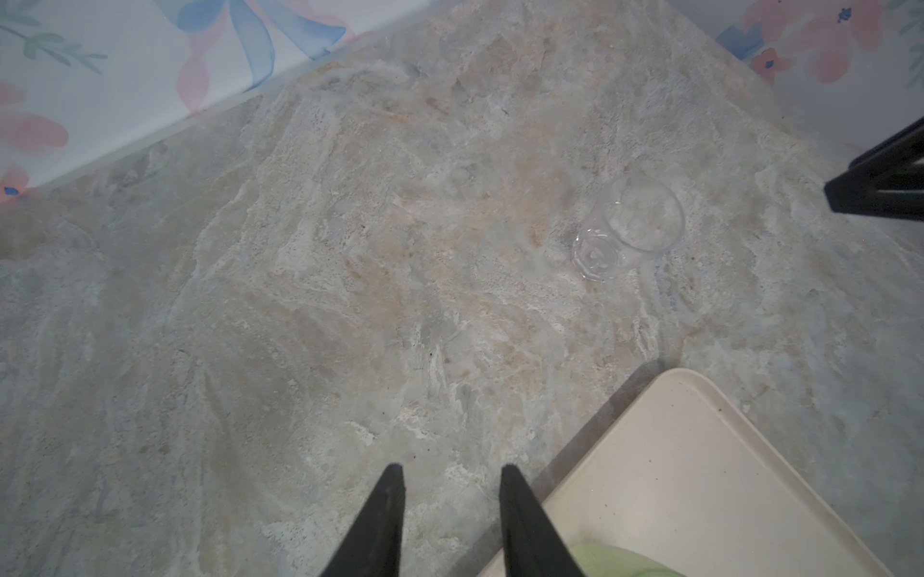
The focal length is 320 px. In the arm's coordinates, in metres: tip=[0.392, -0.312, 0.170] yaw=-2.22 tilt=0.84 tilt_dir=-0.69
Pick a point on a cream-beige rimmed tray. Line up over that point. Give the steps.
Cream-beige rimmed tray: pixel (681, 489)
Where the gripper would land: (441, 452)
Error right in the image ≈ 0.181 m
Error up in the image ≈ -0.027 m
Image right, in the arm's axes = (cos(yaw), sin(yaw)) = (cos(-2.22), sin(-2.22)) = (-0.605, -0.797)
Image up, in the arm's axes = (-sin(yaw), cos(yaw)) = (0.797, -0.605)
Move = error right · image right + error up · image up = 0.181 · (-0.605, -0.797) + (-0.027) · (0.797, -0.605) = (-0.131, -0.128) m
New position = tip + move = (0.392, -0.312) + (-0.131, -0.128) = (0.261, -0.440) m
Length of the move = √((-0.131)² + (-0.128)²) = 0.183 m
Lined up before the move (within 0.02 m)? 0.183 ≥ 0.02, so no
